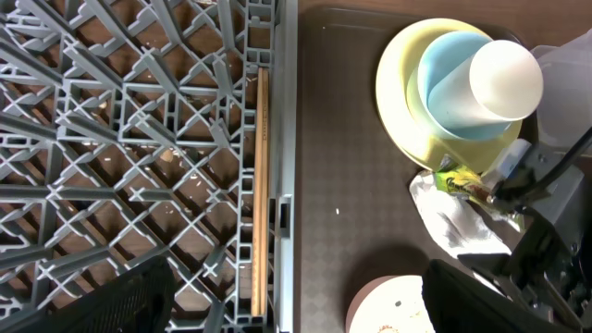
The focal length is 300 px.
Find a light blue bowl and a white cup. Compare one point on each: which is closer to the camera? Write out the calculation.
Light blue bowl: at (453, 47), depth ≈ 31.7 cm
White cup: at (487, 93), depth ≈ 26.6 cm
Compare the depths: 26.6 < 31.7
Closer: white cup
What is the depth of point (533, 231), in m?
0.227
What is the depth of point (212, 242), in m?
0.289
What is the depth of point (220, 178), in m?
0.307
